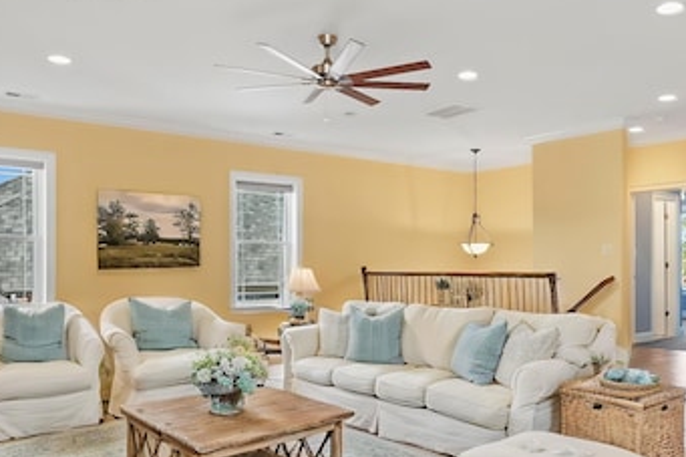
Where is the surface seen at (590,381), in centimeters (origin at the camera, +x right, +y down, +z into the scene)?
(143, 88, 346)

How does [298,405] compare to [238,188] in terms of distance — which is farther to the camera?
[238,188]

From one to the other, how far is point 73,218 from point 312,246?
118 inches

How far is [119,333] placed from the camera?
4977 millimetres

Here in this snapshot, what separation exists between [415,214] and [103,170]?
4.61 m

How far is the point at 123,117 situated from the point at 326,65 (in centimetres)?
389

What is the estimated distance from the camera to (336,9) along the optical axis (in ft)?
13.7

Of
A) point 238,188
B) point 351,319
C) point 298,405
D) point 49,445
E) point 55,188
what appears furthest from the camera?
point 238,188

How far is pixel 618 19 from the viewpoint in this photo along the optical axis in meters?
4.22

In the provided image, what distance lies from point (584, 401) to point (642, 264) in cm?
644

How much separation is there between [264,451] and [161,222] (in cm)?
471

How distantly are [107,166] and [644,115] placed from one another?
5983 mm

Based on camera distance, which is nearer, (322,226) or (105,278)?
(105,278)

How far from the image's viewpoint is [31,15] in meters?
4.48

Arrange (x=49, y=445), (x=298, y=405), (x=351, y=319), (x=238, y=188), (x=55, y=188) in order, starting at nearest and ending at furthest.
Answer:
(x=298, y=405) → (x=49, y=445) → (x=351, y=319) → (x=55, y=188) → (x=238, y=188)

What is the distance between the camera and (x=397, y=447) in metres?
3.88

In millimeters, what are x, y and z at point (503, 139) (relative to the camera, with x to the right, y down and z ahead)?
(2178, -1174, 8402)

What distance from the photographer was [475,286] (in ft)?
24.1

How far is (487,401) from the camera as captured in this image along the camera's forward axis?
352 cm

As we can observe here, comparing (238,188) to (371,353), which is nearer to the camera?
(371,353)

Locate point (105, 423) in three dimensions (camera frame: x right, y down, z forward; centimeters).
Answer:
(-170, 142, 467)

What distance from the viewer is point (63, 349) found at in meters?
5.04

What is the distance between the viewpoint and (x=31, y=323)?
4.96 metres
